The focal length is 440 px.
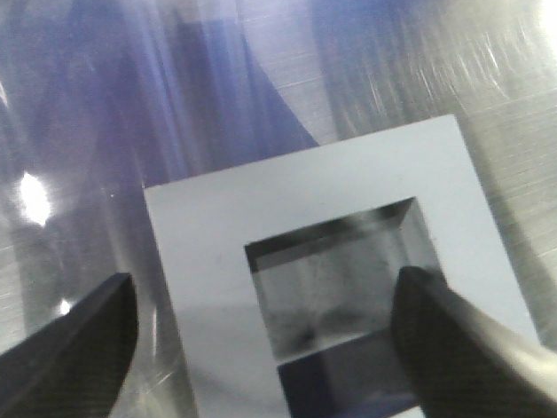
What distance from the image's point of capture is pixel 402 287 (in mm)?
115

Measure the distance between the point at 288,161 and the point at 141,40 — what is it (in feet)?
0.365

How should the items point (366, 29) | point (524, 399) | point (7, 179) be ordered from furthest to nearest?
point (366, 29) > point (7, 179) > point (524, 399)

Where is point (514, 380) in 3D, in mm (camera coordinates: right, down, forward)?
(36, 26, 69)

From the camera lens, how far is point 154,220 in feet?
0.359

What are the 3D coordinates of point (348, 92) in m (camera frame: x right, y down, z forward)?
(0.031, -0.052, 0.196)

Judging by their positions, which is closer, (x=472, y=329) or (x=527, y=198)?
(x=472, y=329)

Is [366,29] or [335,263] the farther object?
[366,29]

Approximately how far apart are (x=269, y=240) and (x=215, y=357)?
0.104 feet

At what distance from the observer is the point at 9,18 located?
18.2cm

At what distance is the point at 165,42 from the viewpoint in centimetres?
18.8

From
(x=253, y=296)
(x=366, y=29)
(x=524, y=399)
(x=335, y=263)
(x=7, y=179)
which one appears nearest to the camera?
(x=524, y=399)

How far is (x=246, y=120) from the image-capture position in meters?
0.185

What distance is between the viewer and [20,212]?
0.172 meters

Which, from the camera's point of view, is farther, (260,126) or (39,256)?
(260,126)

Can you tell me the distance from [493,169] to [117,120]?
168 millimetres

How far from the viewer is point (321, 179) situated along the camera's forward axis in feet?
0.384

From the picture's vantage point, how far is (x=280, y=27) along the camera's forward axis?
7.64 inches

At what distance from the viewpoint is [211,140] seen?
183 millimetres

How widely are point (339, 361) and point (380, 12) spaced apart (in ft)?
0.508

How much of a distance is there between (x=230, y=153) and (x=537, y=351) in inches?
5.20

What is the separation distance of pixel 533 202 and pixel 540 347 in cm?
14.6

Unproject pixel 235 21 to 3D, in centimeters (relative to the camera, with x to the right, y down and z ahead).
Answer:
(-1.9, -8.4, 19.3)
